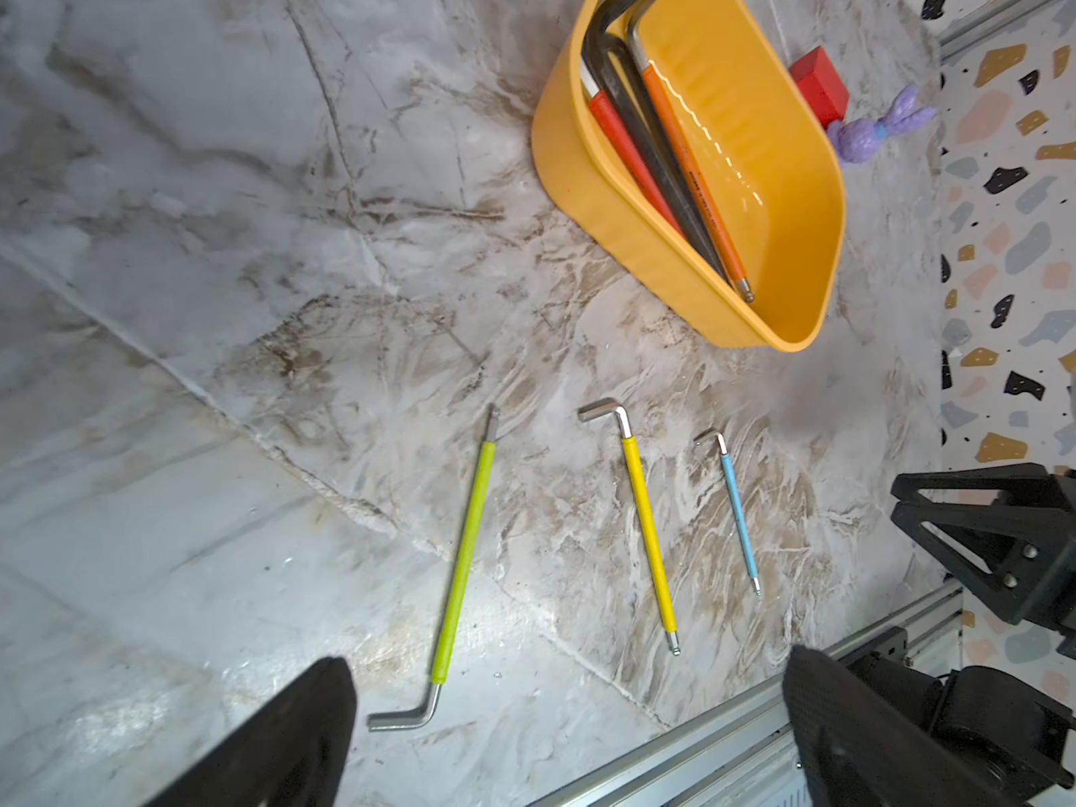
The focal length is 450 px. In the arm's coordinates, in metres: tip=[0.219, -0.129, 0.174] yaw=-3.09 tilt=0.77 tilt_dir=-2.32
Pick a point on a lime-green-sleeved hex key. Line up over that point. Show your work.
Lime-green-sleeved hex key: pixel (387, 721)
Spot straight below the gripper: (386, 540)
Offset right in the image ≈ 0.002 m
Offset up in the image ≈ -0.085 m
Image right, in the arm's axes = (cos(yaw), sin(yaw)) = (cos(-3.09), sin(-3.09)) = (-0.999, -0.052)
Image up, in the arm's axes = (-sin(yaw), cos(yaw)) = (0.052, -0.999)
Move = offset right × image right + offset up × image up = 0.002 × (-0.999, -0.052) + (-0.085) × (0.052, -0.999) = (-0.006, 0.085) m
Target = tip + move = (0.219, -0.129) + (-0.006, 0.085) = (0.213, -0.044) m
Length of the move = √((-0.006)² + 0.085²) = 0.085 m
Lined up before the move (within 0.02 m)? 0.085 ≥ 0.02, so no
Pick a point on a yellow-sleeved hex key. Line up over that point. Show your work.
Yellow-sleeved hex key: pixel (606, 407)
Spot straight below the gripper: (386, 540)
Offset right in the image ≈ 0.135 m
Offset up in the image ≈ 0.066 m
Image right, in the arm's axes = (cos(yaw), sin(yaw)) = (cos(-3.09), sin(-3.09)) = (-0.999, -0.052)
Image up, in the arm's axes = (-sin(yaw), cos(yaw)) = (0.052, -0.999)
Move = offset right × image right + offset up × image up = 0.135 × (-0.999, -0.052) + 0.066 × (0.052, -0.999) = (-0.131, -0.073) m
Target = tip + move = (0.219, -0.129) + (-0.131, -0.073) = (0.088, -0.202) m
Length of the move = √((-0.131)² + (-0.073)²) = 0.150 m
Lined up before the move (within 0.02 m)? 0.150 ≥ 0.02, so no
